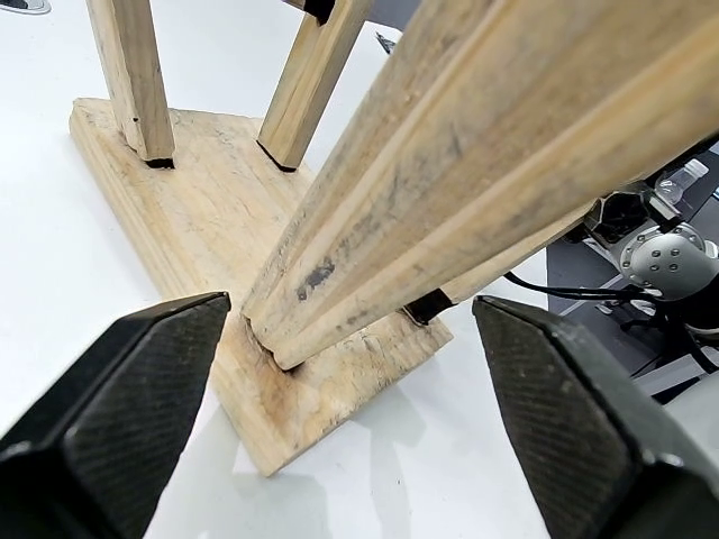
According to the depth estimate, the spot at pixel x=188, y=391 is 7.9 centimeters from the camera.
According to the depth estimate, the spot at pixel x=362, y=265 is 9.6 centimeters from the camera.
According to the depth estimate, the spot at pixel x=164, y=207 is 17.5 centimeters from the camera.
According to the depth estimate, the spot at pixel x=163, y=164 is 19.2 centimeters from the camera.
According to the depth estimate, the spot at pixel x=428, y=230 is 7.9 centimeters from the camera.
